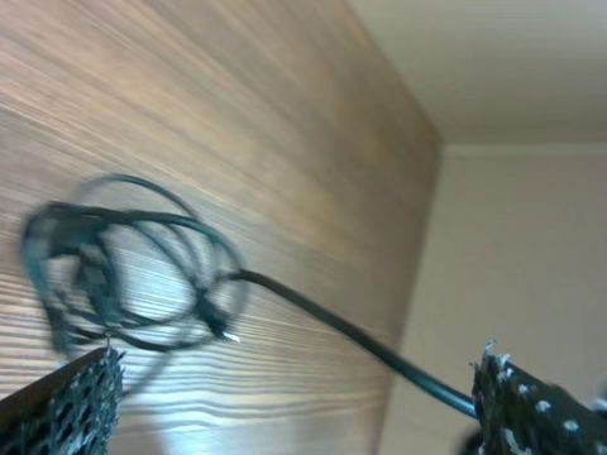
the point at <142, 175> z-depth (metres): 0.416
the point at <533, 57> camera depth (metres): 0.663
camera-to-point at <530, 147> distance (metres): 0.887
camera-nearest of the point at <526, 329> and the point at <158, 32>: point at <158, 32>
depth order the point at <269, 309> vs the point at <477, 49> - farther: point at <477, 49>
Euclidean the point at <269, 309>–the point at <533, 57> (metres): 0.582
